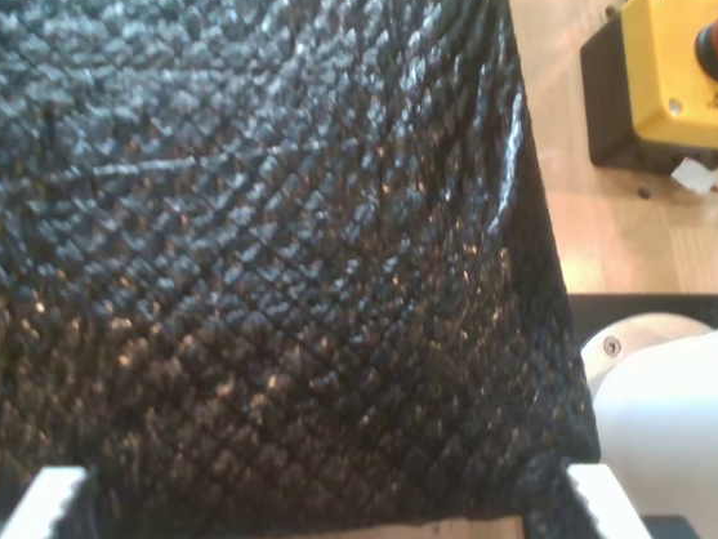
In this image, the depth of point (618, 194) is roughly 40.2 centimetres.
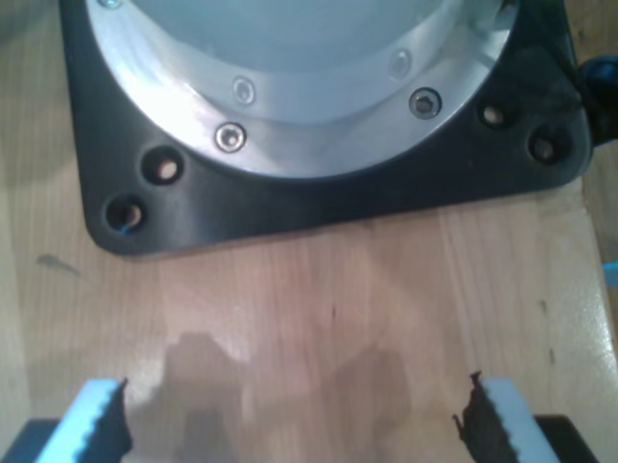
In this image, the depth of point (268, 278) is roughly 17.3 centimetres.
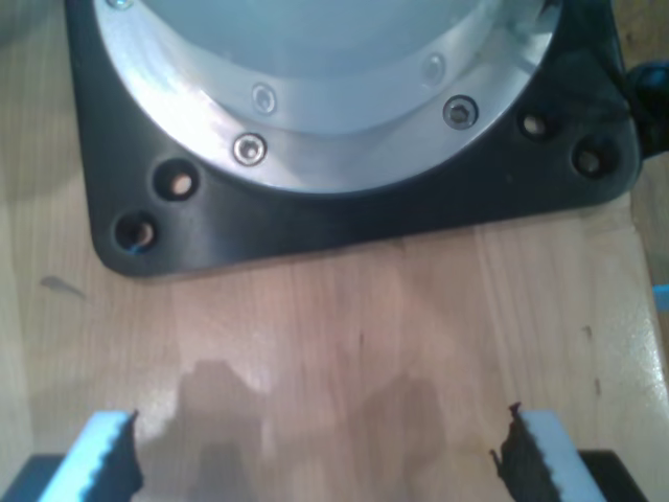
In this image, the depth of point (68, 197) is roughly 17.9 centimetres.
